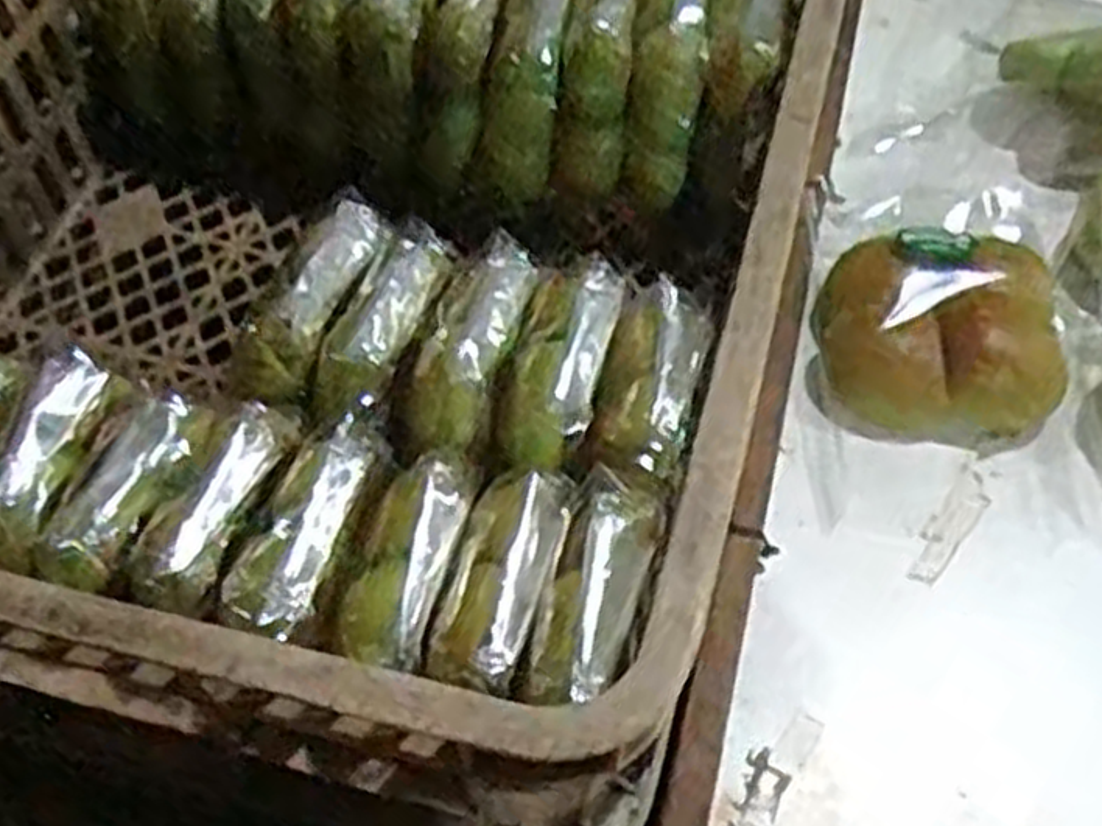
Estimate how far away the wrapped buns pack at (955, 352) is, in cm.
55.3
